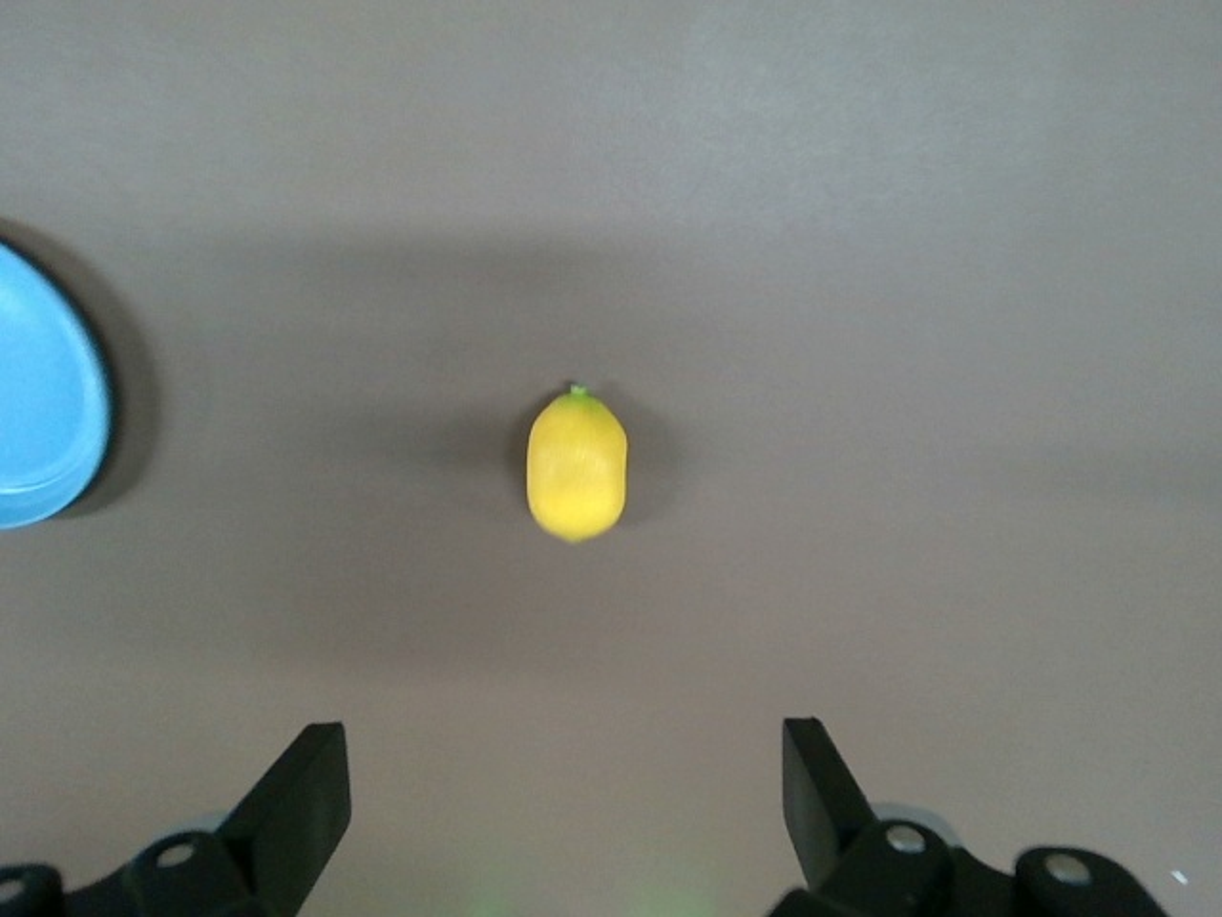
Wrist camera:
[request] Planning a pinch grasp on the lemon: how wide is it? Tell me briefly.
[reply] The width of the lemon is 0.056 meters.
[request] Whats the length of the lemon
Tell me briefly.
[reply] At full length, the lemon measures close to 0.091 meters.
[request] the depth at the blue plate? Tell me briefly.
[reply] The z-distance from the camera to the blue plate is 0.451 meters.
